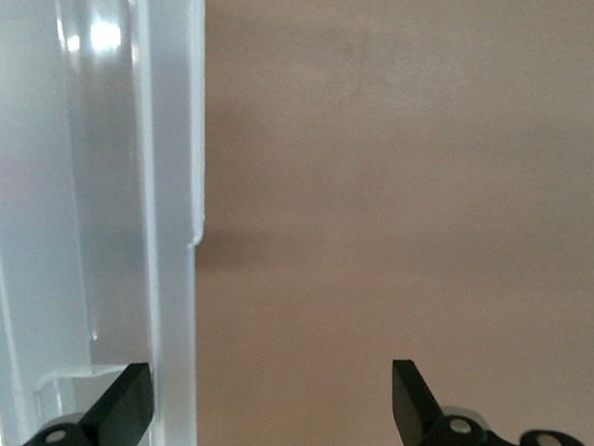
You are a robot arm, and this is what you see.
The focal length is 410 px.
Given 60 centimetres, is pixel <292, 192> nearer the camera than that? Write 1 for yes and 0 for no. 1
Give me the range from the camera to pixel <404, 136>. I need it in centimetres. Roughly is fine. About 31 centimetres from the camera.
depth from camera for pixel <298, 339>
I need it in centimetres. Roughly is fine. Looks like 35 centimetres.
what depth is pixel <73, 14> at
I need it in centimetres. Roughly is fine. Depth: 21 centimetres.
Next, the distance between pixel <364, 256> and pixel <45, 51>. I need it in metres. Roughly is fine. Estimated: 0.25 metres.
